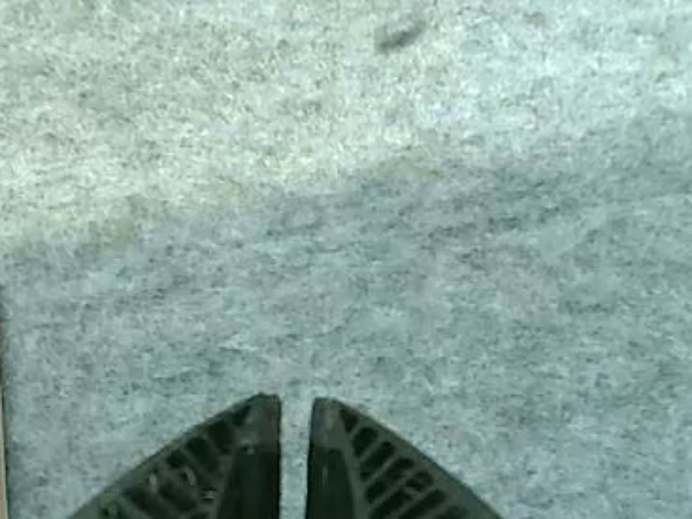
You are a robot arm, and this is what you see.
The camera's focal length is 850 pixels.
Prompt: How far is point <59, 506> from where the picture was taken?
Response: About 17.6 centimeters.

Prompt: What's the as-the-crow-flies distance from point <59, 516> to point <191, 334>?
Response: About 4.5 centimeters.

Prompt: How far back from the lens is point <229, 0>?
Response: About 20.7 centimeters.

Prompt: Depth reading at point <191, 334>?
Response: About 18.4 centimeters.

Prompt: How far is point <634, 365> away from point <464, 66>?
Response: About 7.7 centimeters.

